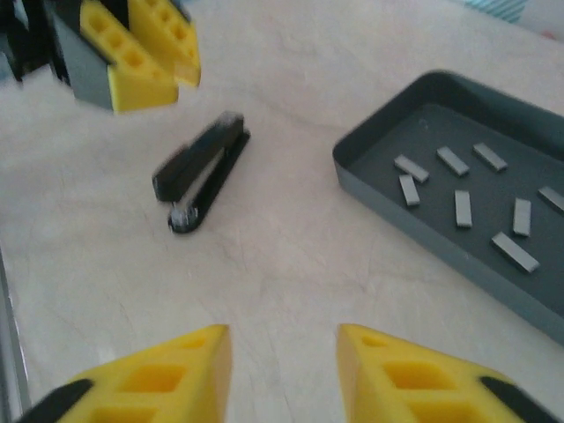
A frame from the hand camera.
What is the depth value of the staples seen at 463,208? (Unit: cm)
31.6 cm
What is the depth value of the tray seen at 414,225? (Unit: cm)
29.4 cm
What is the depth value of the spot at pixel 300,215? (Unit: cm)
35.2 cm
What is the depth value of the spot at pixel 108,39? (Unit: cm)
18.7 cm
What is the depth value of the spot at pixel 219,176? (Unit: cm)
38.4 cm
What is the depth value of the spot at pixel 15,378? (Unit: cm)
29.7 cm
